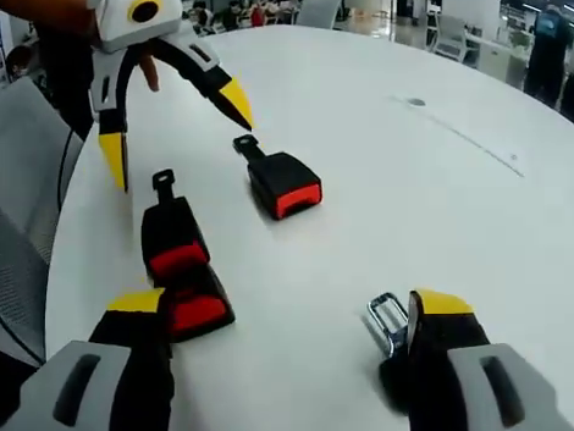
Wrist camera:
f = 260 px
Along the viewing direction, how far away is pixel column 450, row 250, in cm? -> Around 19.4 cm
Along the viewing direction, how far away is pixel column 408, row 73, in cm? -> Around 56.7 cm
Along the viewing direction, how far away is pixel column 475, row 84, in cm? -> Around 53.7 cm
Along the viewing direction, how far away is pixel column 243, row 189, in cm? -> Around 26.6 cm
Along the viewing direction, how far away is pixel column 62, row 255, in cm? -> Around 20.2 cm
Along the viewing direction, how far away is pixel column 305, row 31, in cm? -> Around 123.0 cm
